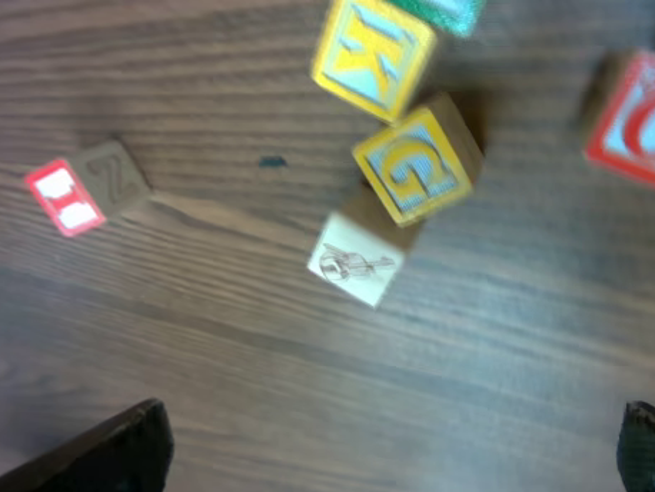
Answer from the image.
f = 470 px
> how much sideways and how much vertical for the gripper to target the pale violin block near (362, 249)
Roughly is fine.
Left: 1 centimeter, up: 0 centimeters.
> Gripper-frame vertical error to the yellow-faced cube near (375, 49)? Roughly is fine.
Up: 7 centimeters.
> what's the forward distance to the yellow-faced cube near (375, 49) from the fingertips along the approach axis
Roughly is fine.
7 centimeters.
> Would the pale violin block near (362, 249) remain out ahead of the end effector after it moves 20 centimeters forward?
No.
